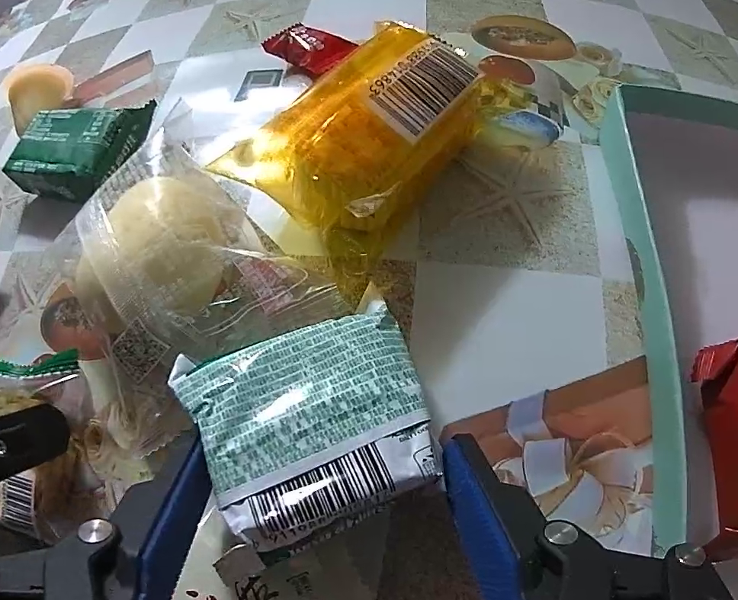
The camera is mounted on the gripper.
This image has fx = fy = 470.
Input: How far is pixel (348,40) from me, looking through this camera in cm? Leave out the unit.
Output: 19.5
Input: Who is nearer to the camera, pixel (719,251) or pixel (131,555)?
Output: pixel (131,555)
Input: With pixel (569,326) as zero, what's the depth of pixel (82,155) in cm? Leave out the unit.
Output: 2.7
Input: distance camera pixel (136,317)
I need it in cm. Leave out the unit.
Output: 12.5
